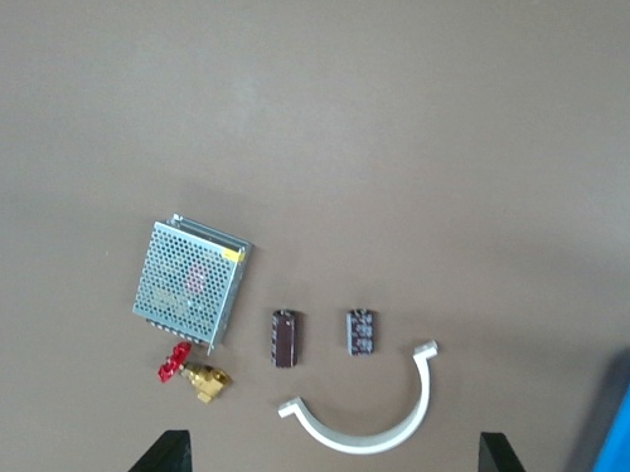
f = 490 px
Question: To reach the perforated metal box located at 194,262, which vertical direction in the picture must the brass fitting travel?
Answer: Up.

Question: Is the perforated metal box located at 194,262 too wide for the fingers, given they open to 8 inches? Reply YES or NO.
Answer: NO.

Question: In which horizontal direction must the brass fitting be translated to be centred in the frame?
Answer: Right.

Question: Must the perforated metal box located at 194,262 go left or right to be in the horizontal centre of the picture?
Answer: Right.

